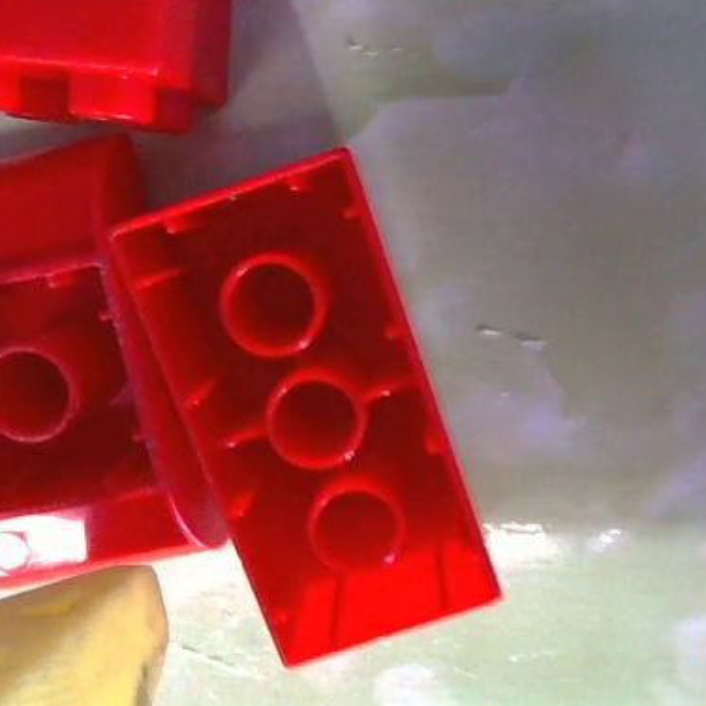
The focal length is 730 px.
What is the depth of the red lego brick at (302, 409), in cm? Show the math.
True span ~ 6.3 cm
Opposite edges: (226, 189), (381, 635)
Span in the image = sqrt((381 - 226)**2 + (635 - 189)**2) = 472 px
Distance from the camera = focal length * true span / span in the image = 730 * 6.3 / 472 = 9.7 cm
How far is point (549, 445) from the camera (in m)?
0.120
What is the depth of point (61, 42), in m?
0.078
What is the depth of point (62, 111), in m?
0.093
